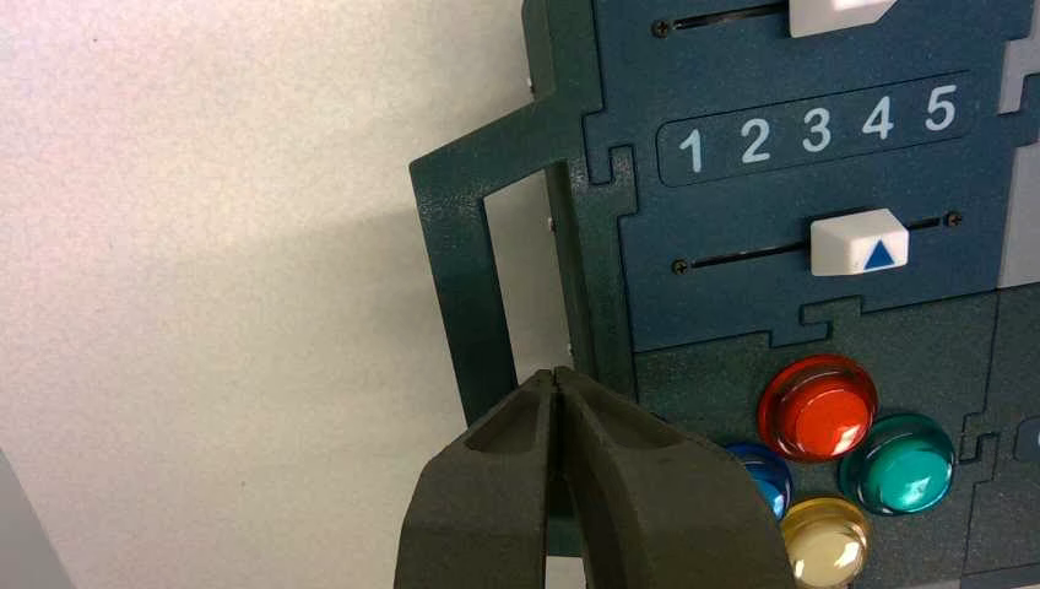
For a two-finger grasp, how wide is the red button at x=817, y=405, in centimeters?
About 3.0cm.
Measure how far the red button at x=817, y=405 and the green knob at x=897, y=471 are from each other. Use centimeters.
About 3.5cm.
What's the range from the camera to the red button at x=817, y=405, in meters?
About 0.139m.
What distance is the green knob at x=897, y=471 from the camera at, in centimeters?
About 14.7cm.
